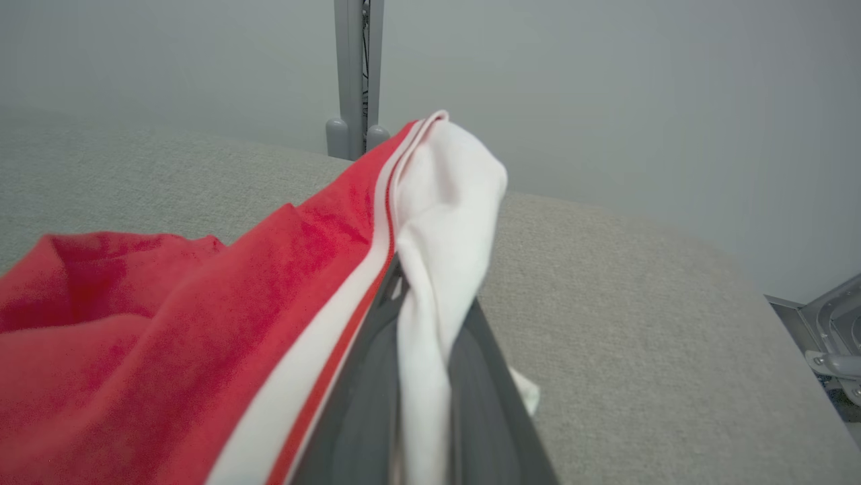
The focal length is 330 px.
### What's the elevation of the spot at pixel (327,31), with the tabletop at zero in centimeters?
It's 2.2cm up.

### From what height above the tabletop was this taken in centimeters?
It's 17.0cm up.

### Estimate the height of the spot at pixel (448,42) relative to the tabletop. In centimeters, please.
Its height is 4.1cm.

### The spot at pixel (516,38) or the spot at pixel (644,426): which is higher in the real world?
It's the spot at pixel (516,38).

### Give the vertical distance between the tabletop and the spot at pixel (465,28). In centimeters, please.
Its height is 6.2cm.

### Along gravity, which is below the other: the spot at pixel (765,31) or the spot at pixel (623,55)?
It's the spot at pixel (623,55).

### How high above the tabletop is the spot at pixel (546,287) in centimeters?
Its height is 0.0cm.

